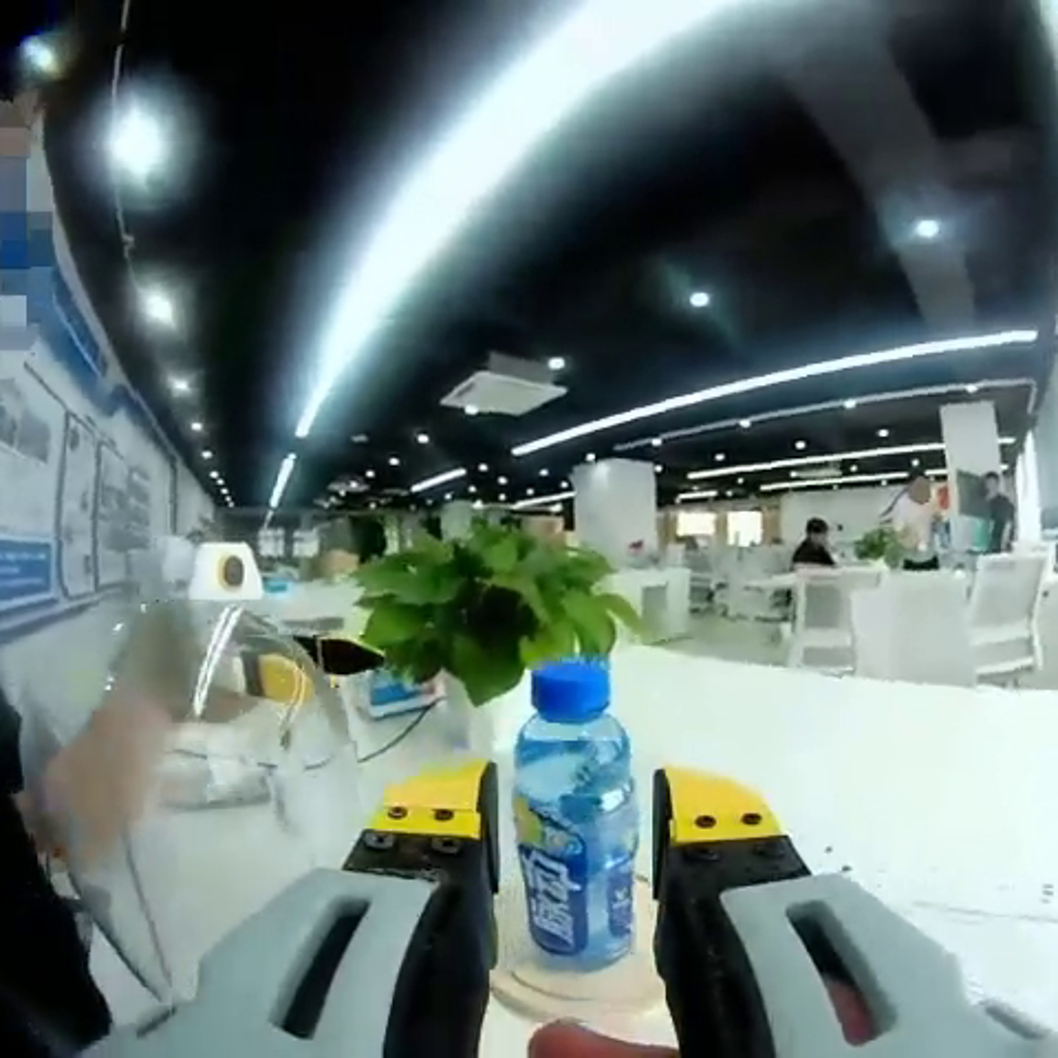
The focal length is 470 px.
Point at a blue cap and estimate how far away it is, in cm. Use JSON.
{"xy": [567, 693], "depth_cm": 21.5}
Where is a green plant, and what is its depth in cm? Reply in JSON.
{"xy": [483, 607], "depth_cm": 53.5}
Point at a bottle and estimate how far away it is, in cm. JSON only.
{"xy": [576, 810], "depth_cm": 19.9}
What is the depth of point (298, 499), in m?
4.989
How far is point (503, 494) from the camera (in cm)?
554.4
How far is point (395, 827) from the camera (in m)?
0.070
